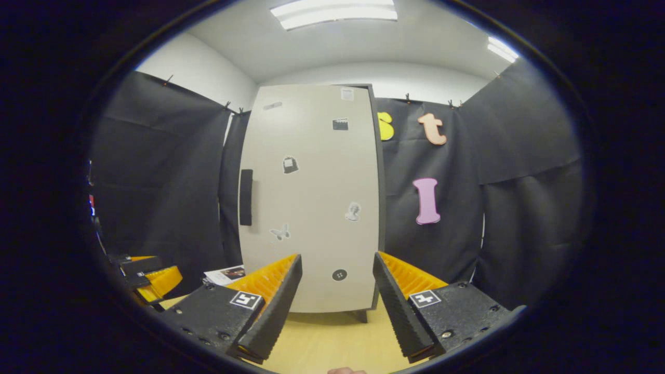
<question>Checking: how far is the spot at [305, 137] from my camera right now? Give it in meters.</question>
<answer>Around 0.334 meters.</answer>
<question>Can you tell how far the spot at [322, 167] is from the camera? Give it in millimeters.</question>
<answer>Depth: 333 millimeters.</answer>
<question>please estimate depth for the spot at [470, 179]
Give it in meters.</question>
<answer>Maybe 0.886 meters.</answer>
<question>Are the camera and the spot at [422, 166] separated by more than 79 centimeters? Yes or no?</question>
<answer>Yes</answer>
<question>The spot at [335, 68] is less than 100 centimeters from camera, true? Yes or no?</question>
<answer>No</answer>
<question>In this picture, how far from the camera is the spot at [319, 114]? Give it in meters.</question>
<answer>Close to 0.340 meters.</answer>
